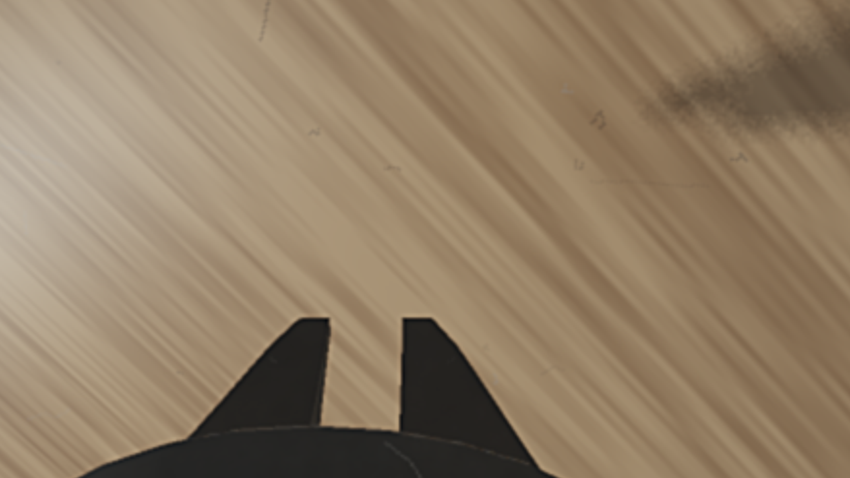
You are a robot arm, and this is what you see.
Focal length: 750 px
(1) Test item: indicate whether pixel [242, 248] is located left or right of the gripper.
Solution: left
(2) Test item: indicate whether pixel [473, 269] is located left or right of the gripper.
Solution: right
(3) 10 cm forward along the gripper axis — would that still leave it short of pixel [242, 248]?
Solution: No
(4) Give the depth of pixel [473, 269] relative to the camera. Use centimeters. Leave out the unit.
Solution: 18.8
